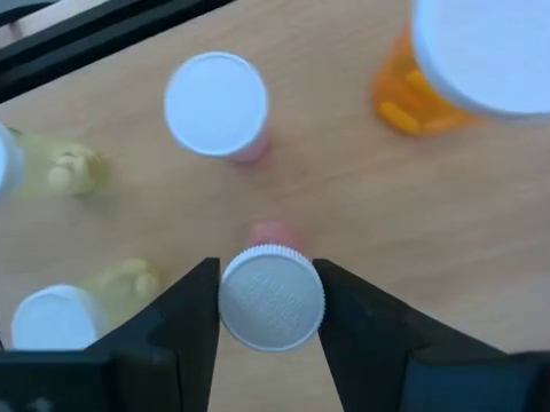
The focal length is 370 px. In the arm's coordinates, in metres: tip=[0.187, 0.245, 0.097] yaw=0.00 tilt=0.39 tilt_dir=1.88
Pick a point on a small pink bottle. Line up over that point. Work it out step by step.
Small pink bottle: at (270, 296)
Going straight down, the gripper lands at: (268, 274)
Gap right in the picture ≈ 0.001 m
Gap up in the picture ≈ -0.003 m
Picture right, in the arm's axes = (cos(yaw), sin(yaw)) = (cos(0.00), sin(0.00)) = (1.000, 0.000)
Picture up, in the arm's axes = (-sin(yaw), cos(yaw)) = (0.000, 1.000)
Move = gap right × picture right + gap up × picture up = 0.001 × (1.000, 0.000) + (-0.003) × (0.000, 1.000) = (0.001, -0.003) m
Goal = tip + move = (0.187, 0.245) + (0.001, -0.003) = (0.188, 0.242) m
Distance to move = √(0.001² + (-0.003)²) = 0.003 m
Already lined up (within 0.02 m)? 0.003 < 0.02, so yes
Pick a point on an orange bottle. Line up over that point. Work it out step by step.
Orange bottle: at (488, 62)
Going straight down, the gripper lands at: (268, 274)
Gap right in the picture ≈ 0.049 m
Gap up in the picture ≈ 0.051 m
Picture right, in the arm's axes = (cos(yaw), sin(yaw)) = (cos(0.00), sin(0.00)) = (1.000, 0.000)
Picture up, in the arm's axes = (-sin(yaw), cos(yaw)) = (0.000, 1.000)
Move = gap right × picture right + gap up × picture up = 0.049 × (1.000, 0.000) + 0.051 × (0.000, 1.000) = (0.049, 0.051) m
Goal = tip + move = (0.187, 0.245) + (0.049, 0.051) = (0.236, 0.296) m
Distance to move = √(0.049² + 0.051²) = 0.071 m
Already lined up (within 0.02 m)? 0.071 ≥ 0.02, so no
